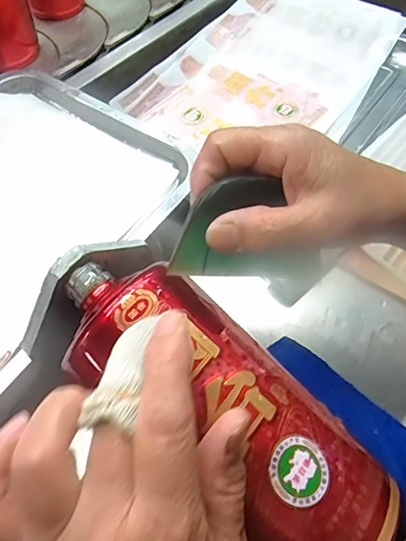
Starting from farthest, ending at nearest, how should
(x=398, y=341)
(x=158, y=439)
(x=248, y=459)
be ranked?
(x=398, y=341), (x=248, y=459), (x=158, y=439)

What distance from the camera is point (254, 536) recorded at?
0.226 metres

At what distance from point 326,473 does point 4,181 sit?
1.165 feet

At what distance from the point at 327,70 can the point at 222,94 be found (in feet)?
0.436

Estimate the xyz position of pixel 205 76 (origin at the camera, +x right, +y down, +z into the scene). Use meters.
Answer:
(0.003, -0.232, 0.519)

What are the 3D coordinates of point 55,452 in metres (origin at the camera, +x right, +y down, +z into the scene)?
(-0.050, 0.061, 0.169)

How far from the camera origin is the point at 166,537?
0.168 meters

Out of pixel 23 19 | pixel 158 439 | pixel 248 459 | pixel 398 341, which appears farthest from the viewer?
pixel 23 19

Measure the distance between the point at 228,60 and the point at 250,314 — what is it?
1.086ft

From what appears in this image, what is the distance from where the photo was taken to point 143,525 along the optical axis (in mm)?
168

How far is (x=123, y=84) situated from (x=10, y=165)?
0.165m

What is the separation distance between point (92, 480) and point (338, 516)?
11.0cm

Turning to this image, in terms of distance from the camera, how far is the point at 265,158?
22.5 cm

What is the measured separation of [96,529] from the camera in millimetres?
170

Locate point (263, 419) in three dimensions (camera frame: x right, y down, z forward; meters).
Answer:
(0.028, 0.067, 0.221)

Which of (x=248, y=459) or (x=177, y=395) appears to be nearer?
(x=177, y=395)

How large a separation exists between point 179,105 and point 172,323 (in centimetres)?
36.8

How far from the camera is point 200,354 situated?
0.226m

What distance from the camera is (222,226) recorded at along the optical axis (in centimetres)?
22.8

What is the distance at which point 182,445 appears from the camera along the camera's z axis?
0.572 ft

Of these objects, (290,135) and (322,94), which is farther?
(322,94)

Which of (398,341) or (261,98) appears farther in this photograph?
(261,98)

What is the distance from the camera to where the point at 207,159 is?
22.9 centimetres
